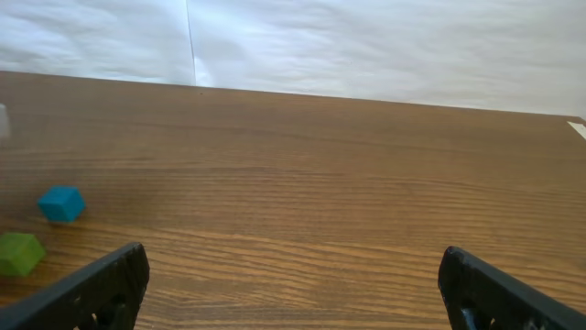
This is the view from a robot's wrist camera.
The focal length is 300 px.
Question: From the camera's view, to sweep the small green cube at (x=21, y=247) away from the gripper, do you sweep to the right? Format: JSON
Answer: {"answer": "no"}

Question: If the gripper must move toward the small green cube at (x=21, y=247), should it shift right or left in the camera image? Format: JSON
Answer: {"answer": "left"}

